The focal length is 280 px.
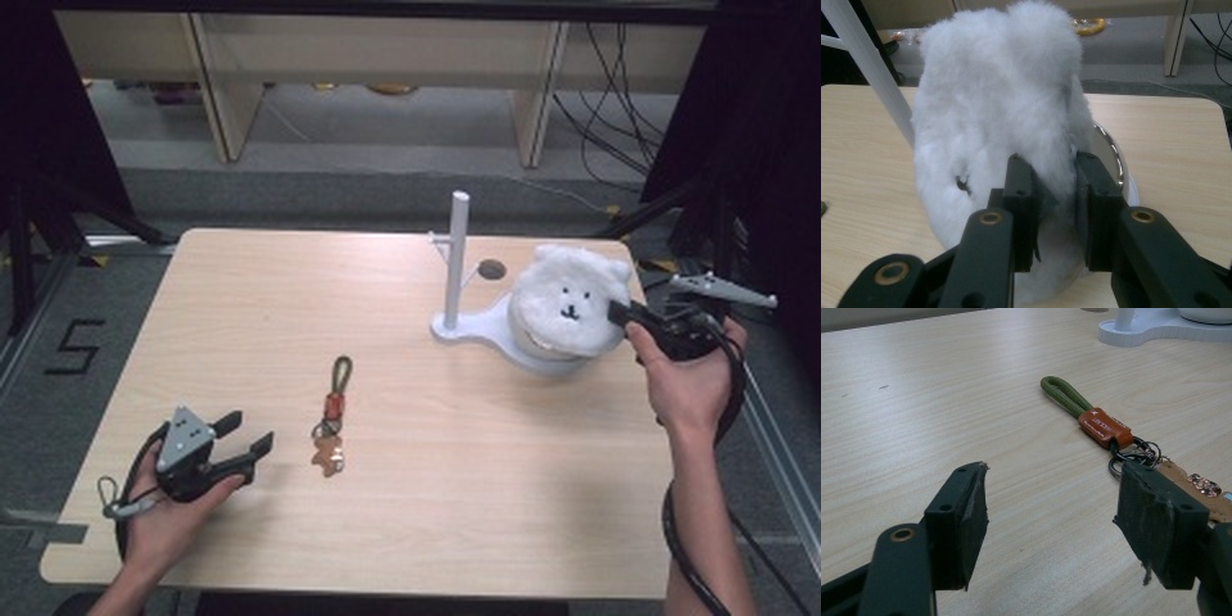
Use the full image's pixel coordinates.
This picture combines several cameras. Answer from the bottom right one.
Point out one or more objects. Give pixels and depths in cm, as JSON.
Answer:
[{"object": "brown flat charm", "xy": [1208, 492], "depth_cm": 15.4}]

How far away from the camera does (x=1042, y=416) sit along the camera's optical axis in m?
0.22

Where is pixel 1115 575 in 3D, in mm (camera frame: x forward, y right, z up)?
(127, 41, -52)

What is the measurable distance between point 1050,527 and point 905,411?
0.509ft

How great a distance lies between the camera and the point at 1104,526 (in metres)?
0.15

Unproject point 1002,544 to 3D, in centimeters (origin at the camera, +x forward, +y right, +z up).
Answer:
(13.8, -1.2, -4.1)

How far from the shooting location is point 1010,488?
166mm

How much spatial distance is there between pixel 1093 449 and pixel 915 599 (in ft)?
0.53

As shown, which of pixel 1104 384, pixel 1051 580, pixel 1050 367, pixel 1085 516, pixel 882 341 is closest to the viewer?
pixel 1051 580

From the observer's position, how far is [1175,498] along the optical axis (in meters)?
0.07

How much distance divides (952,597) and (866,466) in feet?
0.35

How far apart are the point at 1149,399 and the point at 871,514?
0.23m

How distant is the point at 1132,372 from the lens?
11.10 inches

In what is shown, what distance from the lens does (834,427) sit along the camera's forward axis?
207mm

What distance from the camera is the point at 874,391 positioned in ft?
0.81

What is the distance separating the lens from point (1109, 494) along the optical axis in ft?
0.53

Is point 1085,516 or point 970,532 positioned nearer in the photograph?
point 970,532

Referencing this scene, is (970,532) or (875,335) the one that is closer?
(970,532)
